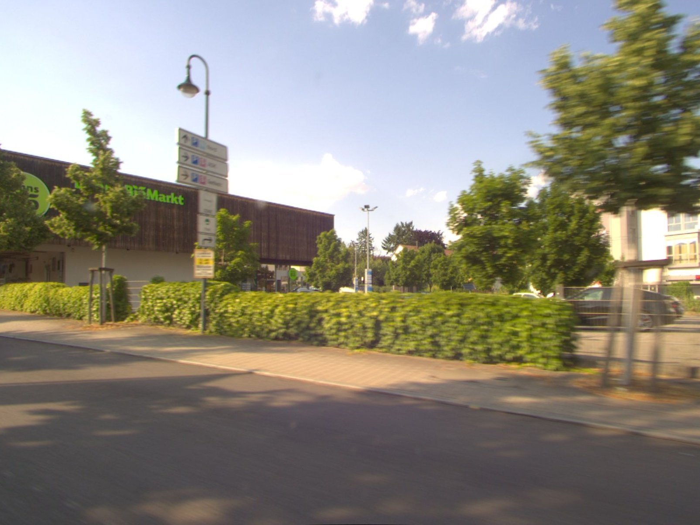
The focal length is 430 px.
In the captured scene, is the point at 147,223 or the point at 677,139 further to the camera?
the point at 147,223

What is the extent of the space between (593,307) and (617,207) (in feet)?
5.17

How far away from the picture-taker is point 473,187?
14458 millimetres

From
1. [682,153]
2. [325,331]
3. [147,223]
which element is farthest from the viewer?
[147,223]

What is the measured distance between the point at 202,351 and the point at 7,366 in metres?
3.08

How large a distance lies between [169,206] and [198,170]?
88.4 feet

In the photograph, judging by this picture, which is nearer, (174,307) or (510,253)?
(174,307)

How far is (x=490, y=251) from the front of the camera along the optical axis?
14.8 m

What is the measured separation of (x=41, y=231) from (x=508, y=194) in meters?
22.5

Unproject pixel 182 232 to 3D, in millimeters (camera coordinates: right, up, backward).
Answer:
(-13935, 2408, -35985)

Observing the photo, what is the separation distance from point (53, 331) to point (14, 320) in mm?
3879

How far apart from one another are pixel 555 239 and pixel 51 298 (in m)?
20.6

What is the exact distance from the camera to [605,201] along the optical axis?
223 inches

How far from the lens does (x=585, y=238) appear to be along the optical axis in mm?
19770

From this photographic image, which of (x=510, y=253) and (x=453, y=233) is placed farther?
(x=453, y=233)

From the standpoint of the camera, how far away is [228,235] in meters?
25.6

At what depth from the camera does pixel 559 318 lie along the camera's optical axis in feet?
22.7

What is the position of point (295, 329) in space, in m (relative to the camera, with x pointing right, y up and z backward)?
(-1.17, -1.40, -9.30)

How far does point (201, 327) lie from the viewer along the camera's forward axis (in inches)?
434

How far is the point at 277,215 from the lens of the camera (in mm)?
43857

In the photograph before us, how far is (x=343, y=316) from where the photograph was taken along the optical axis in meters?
8.56

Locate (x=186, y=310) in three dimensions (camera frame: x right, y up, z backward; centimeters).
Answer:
(-427, -122, -1128)

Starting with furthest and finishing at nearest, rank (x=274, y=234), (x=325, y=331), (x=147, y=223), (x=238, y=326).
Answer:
(x=274, y=234), (x=147, y=223), (x=238, y=326), (x=325, y=331)
